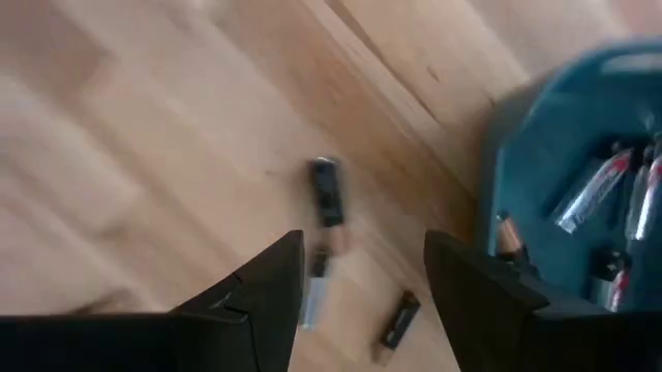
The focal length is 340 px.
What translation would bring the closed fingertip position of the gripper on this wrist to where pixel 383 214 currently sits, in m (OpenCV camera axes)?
(0.013, -0.005, 0.062)

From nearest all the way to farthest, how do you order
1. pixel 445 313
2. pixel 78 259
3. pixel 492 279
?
pixel 492 279 → pixel 445 313 → pixel 78 259

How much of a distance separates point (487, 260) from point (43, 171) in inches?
8.20

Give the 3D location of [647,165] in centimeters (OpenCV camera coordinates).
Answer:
(14.8, -1.0, 15.9)

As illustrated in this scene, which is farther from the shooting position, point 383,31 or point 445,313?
point 383,31

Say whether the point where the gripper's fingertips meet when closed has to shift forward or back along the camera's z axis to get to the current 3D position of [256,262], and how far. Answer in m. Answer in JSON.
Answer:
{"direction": "back", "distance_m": 0.029}

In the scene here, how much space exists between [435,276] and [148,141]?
14.8 cm

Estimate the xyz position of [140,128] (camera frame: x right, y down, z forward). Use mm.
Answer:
(-97, -29, 164)

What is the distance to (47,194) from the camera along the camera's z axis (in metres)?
0.173

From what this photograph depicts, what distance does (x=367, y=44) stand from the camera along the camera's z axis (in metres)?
0.153

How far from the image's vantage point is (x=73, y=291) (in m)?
0.185

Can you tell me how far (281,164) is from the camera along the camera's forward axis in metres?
0.167

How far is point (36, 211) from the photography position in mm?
175

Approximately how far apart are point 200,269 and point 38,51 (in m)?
0.130

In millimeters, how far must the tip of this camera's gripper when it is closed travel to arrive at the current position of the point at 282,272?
39

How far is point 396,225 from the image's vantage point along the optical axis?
17.2 cm

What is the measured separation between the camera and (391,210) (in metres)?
0.170

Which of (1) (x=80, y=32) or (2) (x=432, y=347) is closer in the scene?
(1) (x=80, y=32)

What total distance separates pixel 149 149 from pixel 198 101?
3.5cm

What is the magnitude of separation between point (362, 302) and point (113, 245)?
137mm

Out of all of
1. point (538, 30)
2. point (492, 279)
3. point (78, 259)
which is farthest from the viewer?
point (78, 259)

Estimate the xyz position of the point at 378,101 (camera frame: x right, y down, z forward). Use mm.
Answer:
(20, -40, 159)

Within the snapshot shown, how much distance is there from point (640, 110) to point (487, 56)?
7.5cm

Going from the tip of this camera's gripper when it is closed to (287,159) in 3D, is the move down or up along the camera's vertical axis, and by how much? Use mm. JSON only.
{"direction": "up", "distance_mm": 32}

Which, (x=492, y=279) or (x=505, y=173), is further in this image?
(x=505, y=173)

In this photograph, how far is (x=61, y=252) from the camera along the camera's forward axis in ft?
0.591

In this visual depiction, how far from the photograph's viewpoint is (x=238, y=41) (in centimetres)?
15.4
